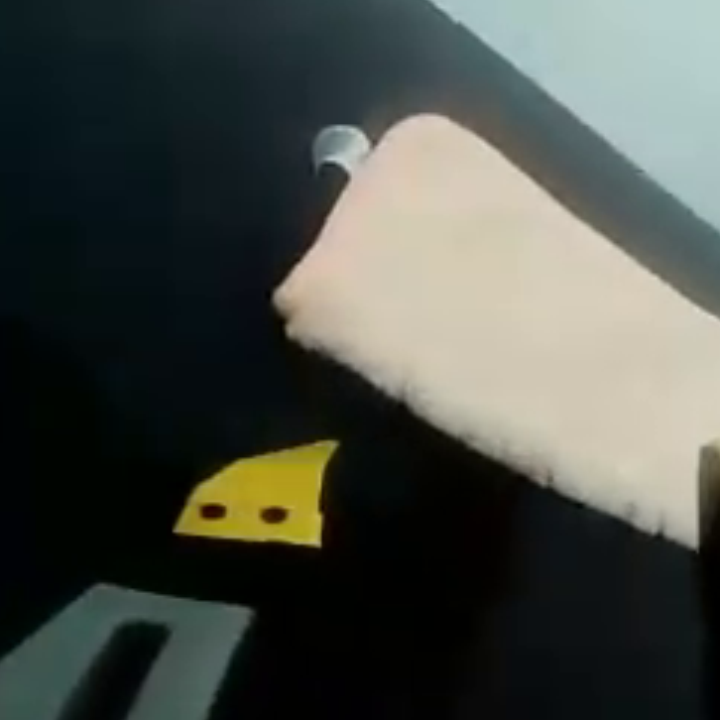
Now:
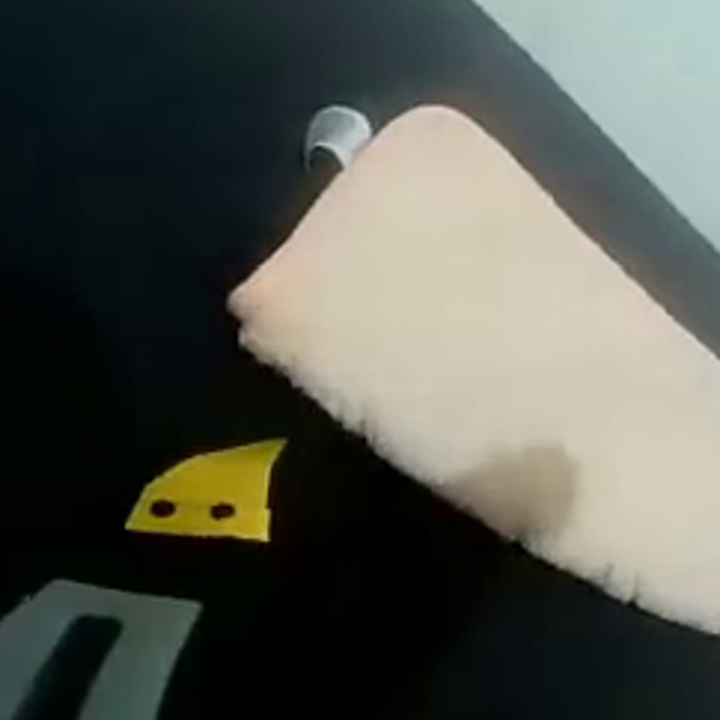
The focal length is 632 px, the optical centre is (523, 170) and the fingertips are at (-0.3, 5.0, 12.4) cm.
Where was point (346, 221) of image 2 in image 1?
[364, 221]
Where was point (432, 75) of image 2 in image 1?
[420, 88]
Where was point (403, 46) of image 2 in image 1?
[389, 64]
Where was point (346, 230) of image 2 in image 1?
[365, 229]
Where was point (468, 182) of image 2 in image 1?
[466, 181]
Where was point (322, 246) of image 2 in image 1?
[345, 246]
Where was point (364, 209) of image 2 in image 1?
[378, 210]
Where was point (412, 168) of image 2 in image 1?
[413, 171]
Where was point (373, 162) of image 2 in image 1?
[378, 168]
